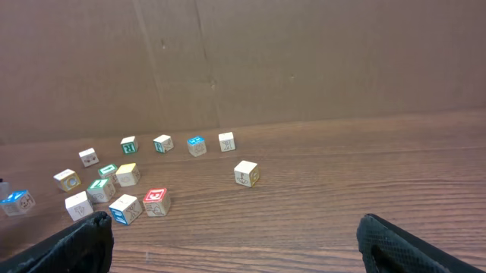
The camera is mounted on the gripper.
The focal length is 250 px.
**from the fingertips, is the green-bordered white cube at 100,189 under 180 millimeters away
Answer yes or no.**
no

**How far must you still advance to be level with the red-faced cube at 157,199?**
About 220 millimeters, forward only.

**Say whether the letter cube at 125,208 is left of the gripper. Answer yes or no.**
yes

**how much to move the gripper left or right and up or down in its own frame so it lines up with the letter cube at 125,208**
The sideways and vertical offset from the gripper's axis to the letter cube at 125,208 is 171 millimeters left and 176 millimeters down.

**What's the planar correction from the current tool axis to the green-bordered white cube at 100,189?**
Go 241 millimeters left and 186 millimeters down.

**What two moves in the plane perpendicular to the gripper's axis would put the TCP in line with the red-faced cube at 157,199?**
It's 125 millimeters left and 168 millimeters down in the gripper's frame.

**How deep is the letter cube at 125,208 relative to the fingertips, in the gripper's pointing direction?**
About 210 millimeters along the axis.

